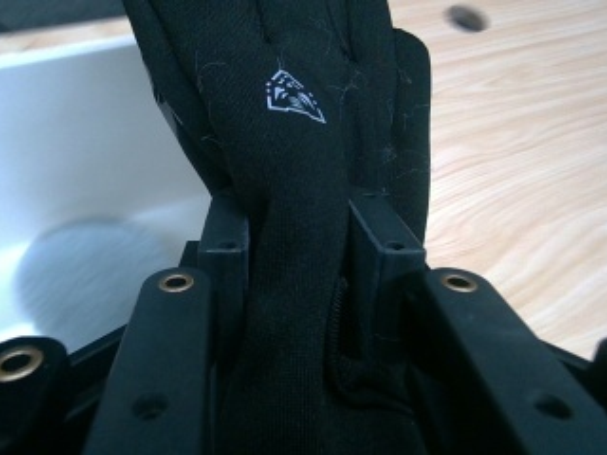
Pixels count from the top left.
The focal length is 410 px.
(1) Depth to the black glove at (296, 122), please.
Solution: around 9.7 centimeters
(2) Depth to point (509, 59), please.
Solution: around 48.7 centimeters
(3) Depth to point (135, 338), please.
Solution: around 6.0 centimeters
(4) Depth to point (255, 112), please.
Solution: around 9.7 centimeters
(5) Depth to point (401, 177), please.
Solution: around 13.0 centimeters
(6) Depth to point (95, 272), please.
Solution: around 26.9 centimeters
